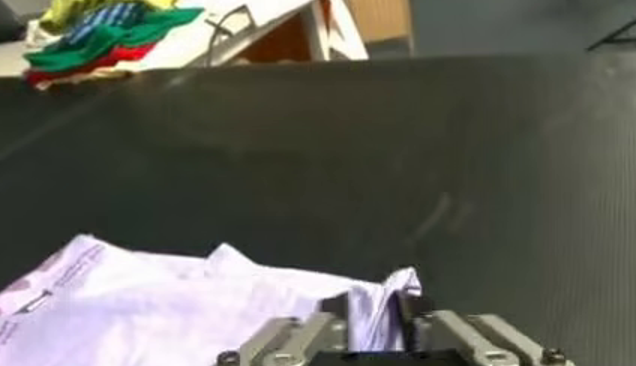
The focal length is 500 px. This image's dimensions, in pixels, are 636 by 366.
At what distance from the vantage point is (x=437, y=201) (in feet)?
1.118

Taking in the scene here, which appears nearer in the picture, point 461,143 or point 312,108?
point 461,143

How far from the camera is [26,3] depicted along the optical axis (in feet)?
11.506

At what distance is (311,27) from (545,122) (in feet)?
3.071

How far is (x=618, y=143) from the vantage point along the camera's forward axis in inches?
13.25

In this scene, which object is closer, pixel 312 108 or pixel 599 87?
pixel 599 87

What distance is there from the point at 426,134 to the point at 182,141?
269 millimetres

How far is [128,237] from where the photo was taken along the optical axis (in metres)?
0.412

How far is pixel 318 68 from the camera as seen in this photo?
0.609 meters

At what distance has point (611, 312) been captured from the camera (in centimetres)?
23.3

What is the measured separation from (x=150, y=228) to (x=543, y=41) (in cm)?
250.5

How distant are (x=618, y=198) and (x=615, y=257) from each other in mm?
52

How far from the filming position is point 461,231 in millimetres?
310

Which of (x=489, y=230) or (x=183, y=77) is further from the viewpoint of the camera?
(x=183, y=77)

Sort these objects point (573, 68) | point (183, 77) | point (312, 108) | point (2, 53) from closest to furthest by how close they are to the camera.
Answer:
point (573, 68) < point (312, 108) < point (183, 77) < point (2, 53)

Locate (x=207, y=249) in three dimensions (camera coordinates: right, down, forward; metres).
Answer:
(-0.080, 0.049, 0.368)

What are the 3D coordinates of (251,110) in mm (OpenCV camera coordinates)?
(-74, -81, 560)

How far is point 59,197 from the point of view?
0.511 meters

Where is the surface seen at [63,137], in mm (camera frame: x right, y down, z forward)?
(-324, -58, 651)

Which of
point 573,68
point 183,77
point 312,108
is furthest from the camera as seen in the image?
point 183,77

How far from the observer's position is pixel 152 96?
69.1 cm

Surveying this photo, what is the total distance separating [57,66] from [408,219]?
759 mm

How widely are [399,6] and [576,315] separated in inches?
100.18
